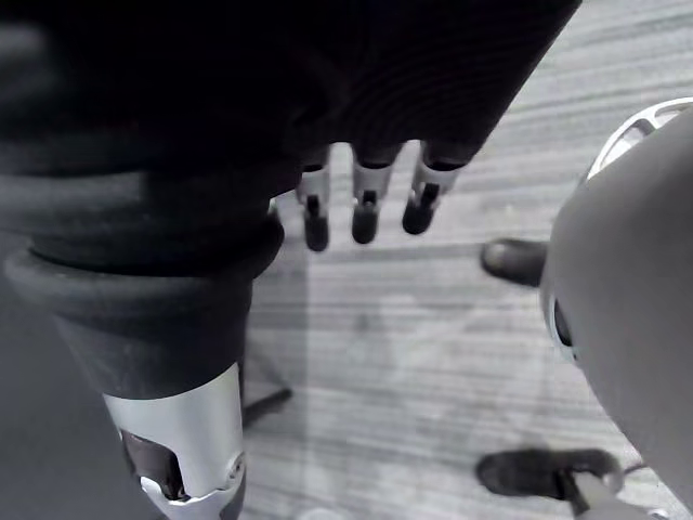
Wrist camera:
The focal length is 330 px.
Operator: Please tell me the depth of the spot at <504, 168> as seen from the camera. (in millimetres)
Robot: 527 millimetres, roughly.
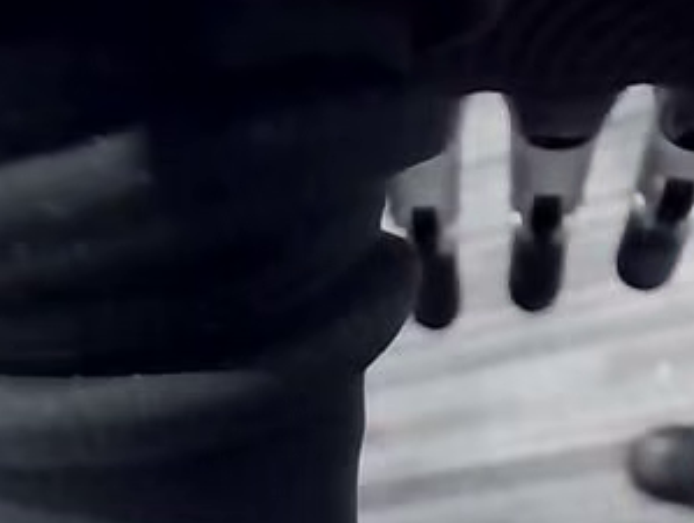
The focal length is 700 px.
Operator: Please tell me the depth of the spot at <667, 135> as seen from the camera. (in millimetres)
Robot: 120 millimetres, roughly.
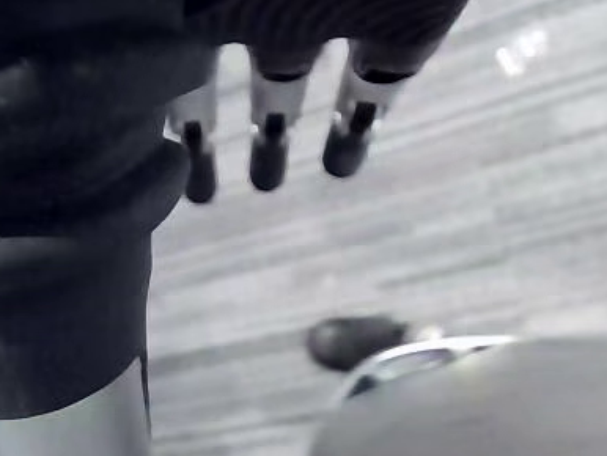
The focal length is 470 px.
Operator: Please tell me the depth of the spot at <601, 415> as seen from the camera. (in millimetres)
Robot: 106 millimetres, roughly.
